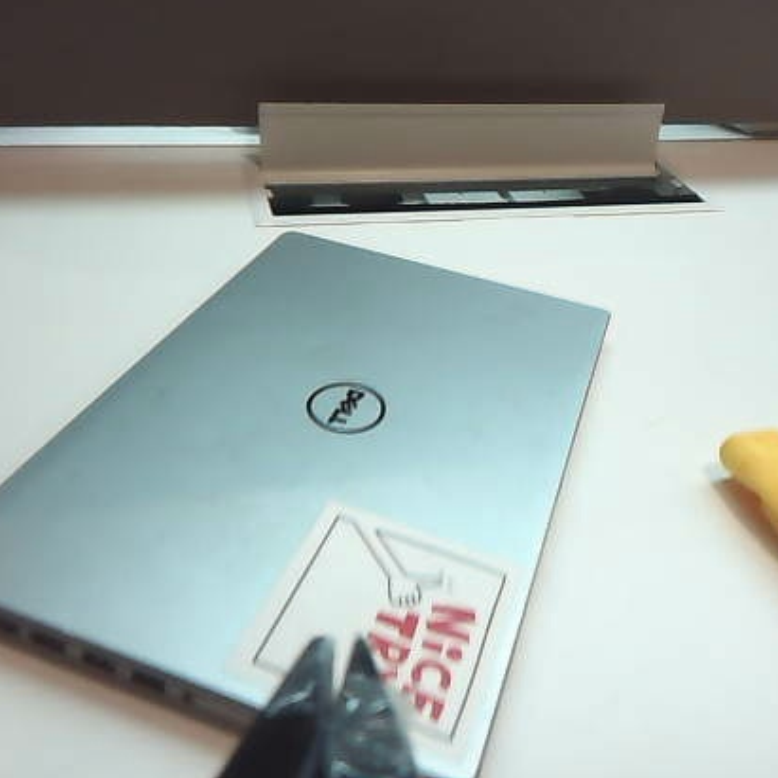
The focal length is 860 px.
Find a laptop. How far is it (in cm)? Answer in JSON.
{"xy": [334, 459], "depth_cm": 40.8}
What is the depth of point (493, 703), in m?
0.310
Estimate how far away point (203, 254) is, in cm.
60.6
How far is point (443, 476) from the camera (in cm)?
40.5
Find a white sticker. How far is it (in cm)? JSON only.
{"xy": [434, 604], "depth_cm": 34.3}
